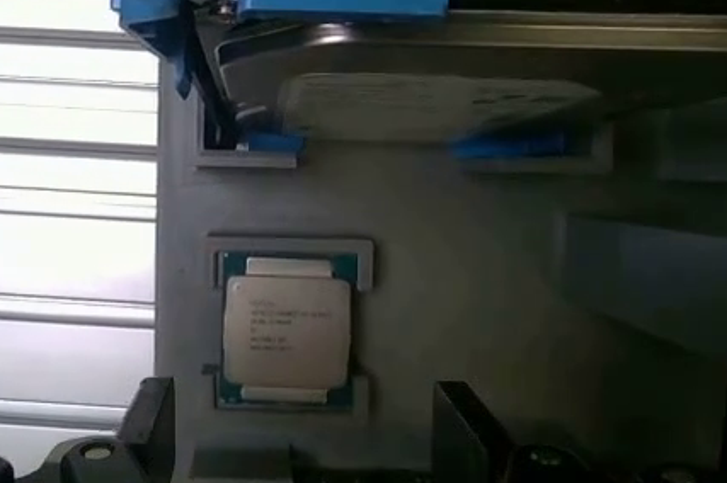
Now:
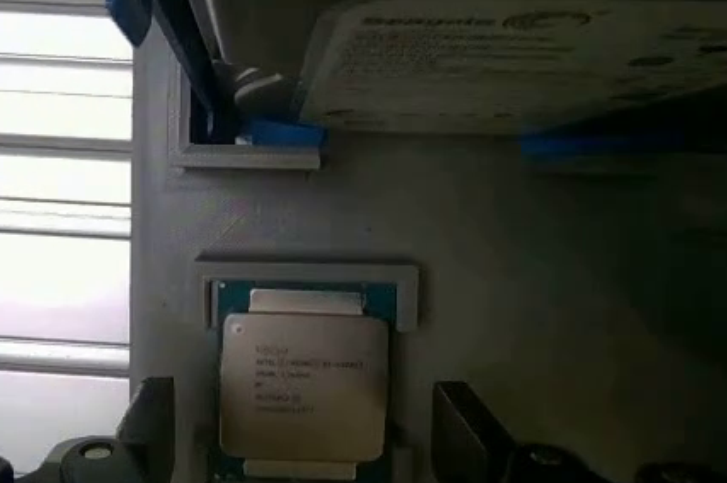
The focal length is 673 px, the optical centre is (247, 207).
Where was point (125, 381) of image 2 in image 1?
[151, 333]
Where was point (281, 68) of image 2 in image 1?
[265, 103]
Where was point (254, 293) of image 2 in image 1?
[249, 261]
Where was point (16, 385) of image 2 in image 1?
[66, 334]
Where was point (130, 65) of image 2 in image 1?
[156, 88]
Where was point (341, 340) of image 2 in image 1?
[315, 296]
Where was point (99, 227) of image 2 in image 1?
[132, 212]
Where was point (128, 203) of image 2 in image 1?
[154, 194]
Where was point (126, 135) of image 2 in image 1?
[153, 141]
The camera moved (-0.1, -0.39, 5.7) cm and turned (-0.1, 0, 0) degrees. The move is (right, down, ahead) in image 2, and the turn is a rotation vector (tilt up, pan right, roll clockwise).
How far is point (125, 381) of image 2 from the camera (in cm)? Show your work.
Same point in image 1: (151, 333)
Lens distortion: small
With the camera's turn undone = (151, 333) rotated by (0.1, 0, 0) degrees = (151, 332)
Shift in y = 332 − 381 = -49 px
Pixels from centre = 332 − 207 = 125 px
Depth = (focal length × move down − pixels from centre × move ahead) / shift = (673 × (-0.39) − 125 × 5.7) / (-49) = (-262.47 − 712.5) / (-49) = -974.97 / (-49) = 19.9 cm
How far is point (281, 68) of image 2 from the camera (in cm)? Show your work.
Same point in image 1: (265, 103)
Lens distortion: small
With the camera's turn undone = (265, 103) rotated by (0.1, 0, 0) degrees = (265, 102)
Shift in y = 102 − 68 = 34 px
Pixels from centre = 102 − 207 = -105 px
Depth = (focal length × move down − pixels from centre × move ahead) / shift = (673 × (-0.39) − (-105) × 5.7) / 34 = (-262.47 − (-598.5)) / 34 = 336.03 / 34 = 9.9 cm
